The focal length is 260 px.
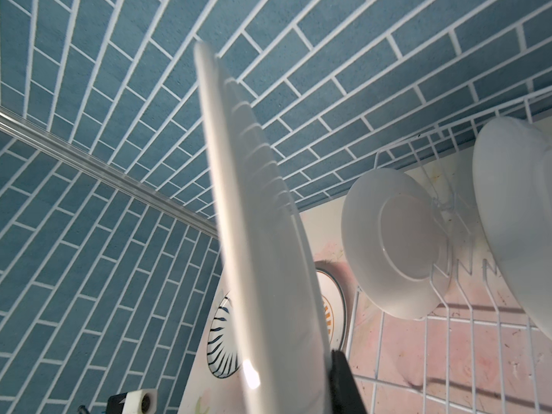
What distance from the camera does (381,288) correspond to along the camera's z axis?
0.894ft

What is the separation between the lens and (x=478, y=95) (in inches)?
13.75

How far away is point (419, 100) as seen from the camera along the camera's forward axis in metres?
0.382

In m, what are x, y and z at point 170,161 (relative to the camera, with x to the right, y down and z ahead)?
(-0.247, -0.101, 0.681)

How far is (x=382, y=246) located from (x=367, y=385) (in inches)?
8.08

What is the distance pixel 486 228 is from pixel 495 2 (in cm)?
27.5

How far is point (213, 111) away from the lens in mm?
69

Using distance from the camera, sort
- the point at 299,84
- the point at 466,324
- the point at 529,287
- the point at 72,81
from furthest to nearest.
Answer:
the point at 72,81 → the point at 299,84 → the point at 466,324 → the point at 529,287

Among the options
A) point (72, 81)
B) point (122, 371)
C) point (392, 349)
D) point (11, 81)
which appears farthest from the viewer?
point (122, 371)

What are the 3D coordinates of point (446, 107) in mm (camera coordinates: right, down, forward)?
(270, -148, 377)

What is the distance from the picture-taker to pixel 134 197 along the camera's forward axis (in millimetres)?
808

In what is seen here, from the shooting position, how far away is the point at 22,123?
0.683m

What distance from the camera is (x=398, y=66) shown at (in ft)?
1.162

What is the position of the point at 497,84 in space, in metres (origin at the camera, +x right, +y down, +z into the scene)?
(0.317, -0.164, 0.331)

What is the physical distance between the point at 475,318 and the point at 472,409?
0.302 ft

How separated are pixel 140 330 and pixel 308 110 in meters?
0.668

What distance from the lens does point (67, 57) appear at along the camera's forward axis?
19.94 inches

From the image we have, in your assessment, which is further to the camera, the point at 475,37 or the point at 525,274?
the point at 475,37

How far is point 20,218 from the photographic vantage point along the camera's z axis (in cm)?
65.8

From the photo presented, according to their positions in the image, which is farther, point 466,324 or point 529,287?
point 466,324

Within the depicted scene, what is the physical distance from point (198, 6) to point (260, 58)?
0.312 feet

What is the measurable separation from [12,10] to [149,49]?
0.641ft

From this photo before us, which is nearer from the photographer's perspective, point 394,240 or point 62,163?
point 394,240
